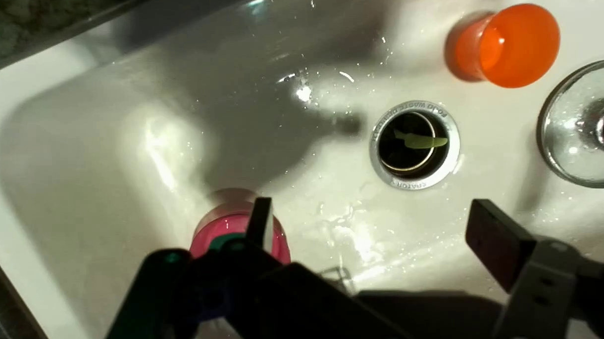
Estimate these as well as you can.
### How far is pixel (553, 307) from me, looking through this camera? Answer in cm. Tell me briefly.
Looking through the camera, pixel (553, 307) is about 8.3cm away.

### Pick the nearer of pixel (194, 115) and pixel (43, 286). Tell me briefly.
Weighing pixel (194, 115) against pixel (43, 286) for camera distance, the nearer is pixel (43, 286).

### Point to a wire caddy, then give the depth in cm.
I'd need a view that shows the wire caddy, and this one doesn't.

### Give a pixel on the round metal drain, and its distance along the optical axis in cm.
(379, 168), 46.2cm

